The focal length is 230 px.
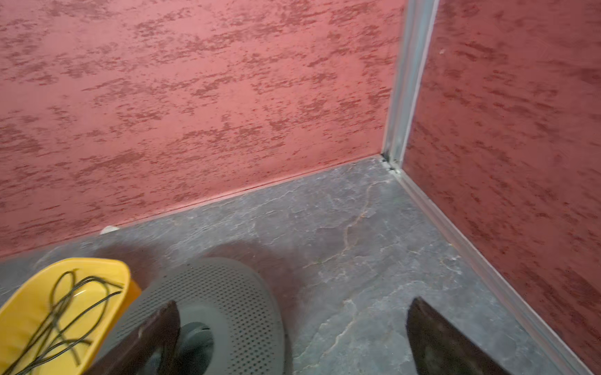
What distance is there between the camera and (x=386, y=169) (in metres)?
0.484

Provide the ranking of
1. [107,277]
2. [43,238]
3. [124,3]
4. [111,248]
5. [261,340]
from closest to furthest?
1. [261,340]
2. [124,3]
3. [107,277]
4. [111,248]
5. [43,238]

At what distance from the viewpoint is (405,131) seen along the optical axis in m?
0.496

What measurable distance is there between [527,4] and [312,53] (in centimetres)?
25.3

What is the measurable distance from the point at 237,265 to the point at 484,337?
0.981 ft

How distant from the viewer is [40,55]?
0.275 metres

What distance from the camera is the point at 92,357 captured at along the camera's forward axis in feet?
0.800

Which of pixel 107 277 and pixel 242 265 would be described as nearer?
pixel 242 265

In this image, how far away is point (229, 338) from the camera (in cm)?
24.1

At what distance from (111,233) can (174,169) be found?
17.4cm

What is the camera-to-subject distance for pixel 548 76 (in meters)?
0.254

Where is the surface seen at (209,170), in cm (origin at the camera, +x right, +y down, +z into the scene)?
(-18.0, -3.2, 45.2)

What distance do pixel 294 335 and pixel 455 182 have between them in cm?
34.8

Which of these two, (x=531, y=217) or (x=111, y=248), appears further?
(x=111, y=248)

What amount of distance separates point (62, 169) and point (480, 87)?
2.143 ft

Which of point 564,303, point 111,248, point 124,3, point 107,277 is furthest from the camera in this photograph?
point 111,248

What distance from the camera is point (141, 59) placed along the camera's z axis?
309 mm

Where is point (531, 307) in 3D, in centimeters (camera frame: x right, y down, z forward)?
(31.8, 15.5, 34.0)

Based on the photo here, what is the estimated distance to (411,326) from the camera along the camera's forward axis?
92 mm

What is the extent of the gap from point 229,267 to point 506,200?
1.255 feet

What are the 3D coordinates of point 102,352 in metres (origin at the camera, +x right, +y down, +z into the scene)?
(-0.211, 0.164, 0.241)

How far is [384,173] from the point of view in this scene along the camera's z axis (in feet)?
1.570

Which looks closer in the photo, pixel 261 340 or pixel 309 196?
pixel 261 340
